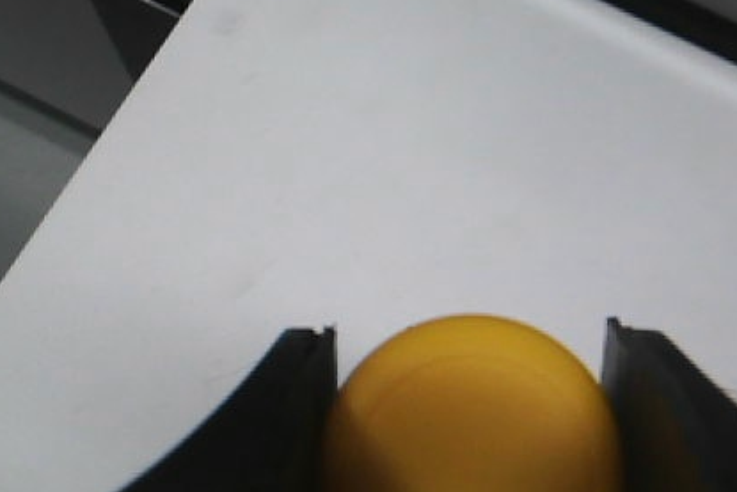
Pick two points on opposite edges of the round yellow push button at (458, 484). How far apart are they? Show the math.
True size: about 3.5 cm
Opposite edges: (322, 484), (620, 484)
Size in pixels = 620 - 322 = 298 px
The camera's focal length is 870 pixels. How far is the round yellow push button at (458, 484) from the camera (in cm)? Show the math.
Depth = focal length * true size / size in pixels = 870 * 3.5 / 298 = 10.2 cm
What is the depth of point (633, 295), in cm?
29.6
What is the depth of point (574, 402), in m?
0.10
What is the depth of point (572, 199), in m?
0.30
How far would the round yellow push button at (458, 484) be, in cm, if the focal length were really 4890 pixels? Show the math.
Depth = focal length * true size / size in pixels = 4890 * 3.5 / 298 = 57.4 cm
